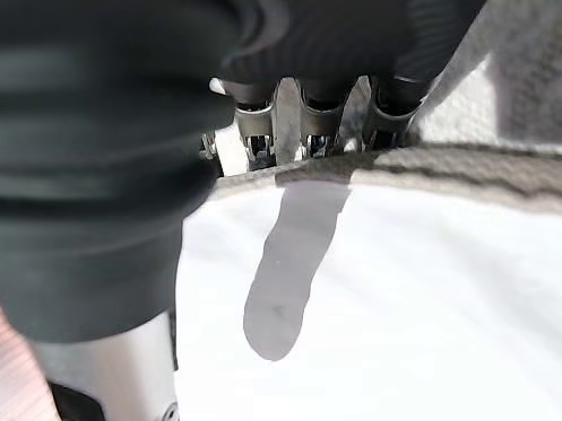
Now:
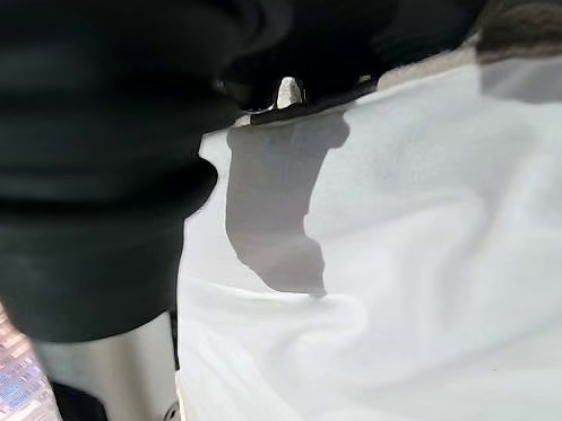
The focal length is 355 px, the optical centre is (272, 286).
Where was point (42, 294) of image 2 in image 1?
on the gripper
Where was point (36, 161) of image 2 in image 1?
on the gripper
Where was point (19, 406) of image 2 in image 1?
out of view
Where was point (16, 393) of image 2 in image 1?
out of view
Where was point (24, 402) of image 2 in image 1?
out of view
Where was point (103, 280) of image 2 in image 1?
on the gripper
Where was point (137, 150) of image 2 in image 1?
on the gripper
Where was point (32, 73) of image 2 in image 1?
on the gripper
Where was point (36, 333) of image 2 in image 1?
on the gripper
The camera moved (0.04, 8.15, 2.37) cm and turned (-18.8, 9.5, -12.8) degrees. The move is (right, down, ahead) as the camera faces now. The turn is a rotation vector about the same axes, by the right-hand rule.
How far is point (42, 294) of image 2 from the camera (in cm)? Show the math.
Same point in image 1: it moves with the camera, so can't triangulate
Estimated depth: about 7.4 cm
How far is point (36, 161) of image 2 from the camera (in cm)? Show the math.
Same point in image 1: it moves with the camera, so can't triangulate
Estimated depth: about 5.7 cm
